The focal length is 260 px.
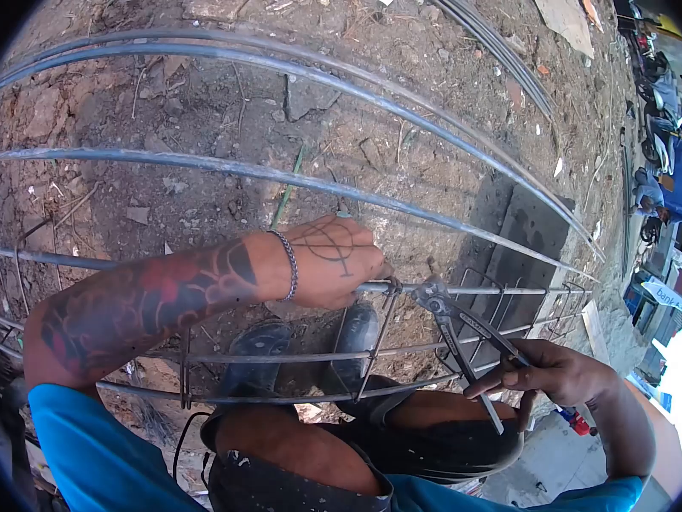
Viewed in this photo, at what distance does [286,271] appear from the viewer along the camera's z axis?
171 millimetres

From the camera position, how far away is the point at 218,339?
1.447ft

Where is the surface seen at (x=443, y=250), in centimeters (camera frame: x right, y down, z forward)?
(23.9, -1.4, 57.9)

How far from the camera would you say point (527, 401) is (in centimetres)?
19.1

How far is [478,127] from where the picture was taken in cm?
50.4

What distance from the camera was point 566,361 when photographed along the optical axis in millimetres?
149

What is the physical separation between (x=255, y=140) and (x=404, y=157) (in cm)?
26.3

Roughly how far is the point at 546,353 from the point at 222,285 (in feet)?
0.86

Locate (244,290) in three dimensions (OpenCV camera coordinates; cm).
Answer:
(-6.0, 2.1, 15.4)

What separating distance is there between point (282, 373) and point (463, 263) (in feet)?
1.75

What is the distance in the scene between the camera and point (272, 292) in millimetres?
167

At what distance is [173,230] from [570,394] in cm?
52.5

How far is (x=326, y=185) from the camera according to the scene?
203 mm

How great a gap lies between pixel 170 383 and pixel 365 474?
503 mm

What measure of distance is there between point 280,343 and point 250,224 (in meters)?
0.22

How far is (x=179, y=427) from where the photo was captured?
0.47 metres

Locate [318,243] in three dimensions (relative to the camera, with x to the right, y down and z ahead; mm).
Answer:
(-16, -10, 195)

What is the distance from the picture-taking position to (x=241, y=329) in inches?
17.47
